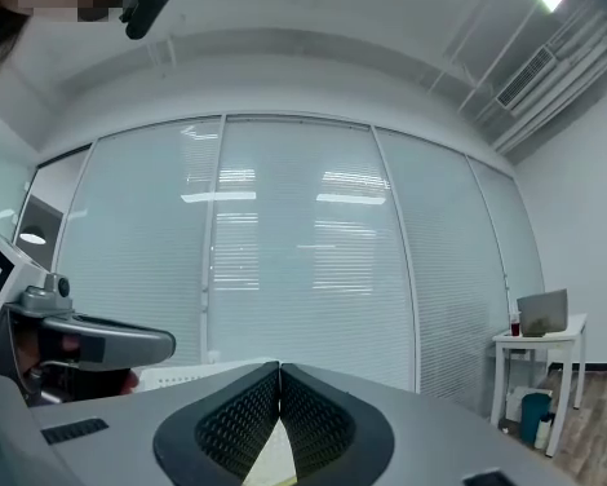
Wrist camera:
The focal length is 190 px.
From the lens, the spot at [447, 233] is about 1.200 metres away.
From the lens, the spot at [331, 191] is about 1.116 metres away.
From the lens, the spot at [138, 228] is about 0.839 metres away.
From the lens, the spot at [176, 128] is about 1.087 metres away.
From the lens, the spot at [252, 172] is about 1.067 metres away.
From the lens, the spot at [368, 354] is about 0.863 metres away.
